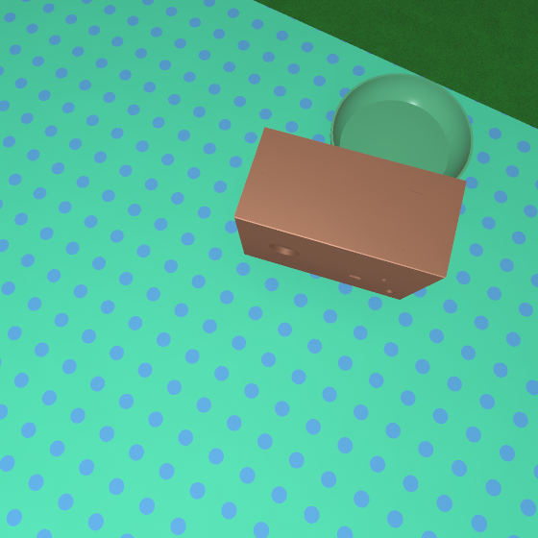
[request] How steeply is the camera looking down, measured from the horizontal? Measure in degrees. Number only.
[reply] 77
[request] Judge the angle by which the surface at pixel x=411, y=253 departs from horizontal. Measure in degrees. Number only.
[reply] 0
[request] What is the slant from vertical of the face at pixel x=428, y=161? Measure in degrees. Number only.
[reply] 90
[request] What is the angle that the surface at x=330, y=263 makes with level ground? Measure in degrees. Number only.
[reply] 90
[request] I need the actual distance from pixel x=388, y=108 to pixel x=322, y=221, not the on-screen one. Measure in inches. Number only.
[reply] 6
